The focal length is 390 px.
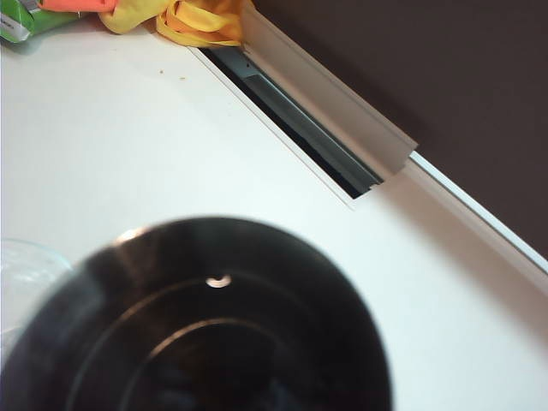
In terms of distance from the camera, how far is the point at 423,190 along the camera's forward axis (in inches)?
21.02

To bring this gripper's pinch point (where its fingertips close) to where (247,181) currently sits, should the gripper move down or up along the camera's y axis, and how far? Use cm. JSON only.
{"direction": "up", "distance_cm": 6.5}

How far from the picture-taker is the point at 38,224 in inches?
14.39

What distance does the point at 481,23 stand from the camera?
419mm

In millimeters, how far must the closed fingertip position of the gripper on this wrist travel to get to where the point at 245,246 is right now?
54

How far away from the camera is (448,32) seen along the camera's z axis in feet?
1.472

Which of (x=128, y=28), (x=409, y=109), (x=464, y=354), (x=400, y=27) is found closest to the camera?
(x=464, y=354)

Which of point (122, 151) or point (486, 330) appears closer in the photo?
point (486, 330)

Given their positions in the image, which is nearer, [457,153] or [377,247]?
[377,247]

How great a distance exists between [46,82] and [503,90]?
539 mm

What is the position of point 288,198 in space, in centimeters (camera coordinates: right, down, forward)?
(1.1, -0.7, 46.5)

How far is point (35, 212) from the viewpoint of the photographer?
37.2 centimetres

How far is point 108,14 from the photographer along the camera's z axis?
566 millimetres

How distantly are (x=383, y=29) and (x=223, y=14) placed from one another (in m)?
0.270

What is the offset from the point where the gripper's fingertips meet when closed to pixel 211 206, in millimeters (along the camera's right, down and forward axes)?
(-66, -34, 332)

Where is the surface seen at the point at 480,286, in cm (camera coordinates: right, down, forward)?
(23.2, 9.4, 44.9)

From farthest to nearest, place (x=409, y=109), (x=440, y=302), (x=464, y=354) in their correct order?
(x=409, y=109)
(x=440, y=302)
(x=464, y=354)

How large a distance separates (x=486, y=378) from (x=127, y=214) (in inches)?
15.29

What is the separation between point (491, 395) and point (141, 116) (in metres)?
0.487

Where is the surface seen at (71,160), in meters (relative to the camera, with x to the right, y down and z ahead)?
(-0.223, -0.047, 0.421)

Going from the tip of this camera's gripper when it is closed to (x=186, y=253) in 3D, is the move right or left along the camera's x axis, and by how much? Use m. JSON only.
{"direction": "left", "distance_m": 0.024}

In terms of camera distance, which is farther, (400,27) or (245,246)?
(400,27)

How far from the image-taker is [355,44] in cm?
54.4

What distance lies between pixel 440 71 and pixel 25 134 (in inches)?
18.97

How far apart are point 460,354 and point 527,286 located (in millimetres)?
151

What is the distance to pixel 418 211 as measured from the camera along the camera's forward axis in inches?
19.92

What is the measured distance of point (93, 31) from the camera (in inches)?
22.89
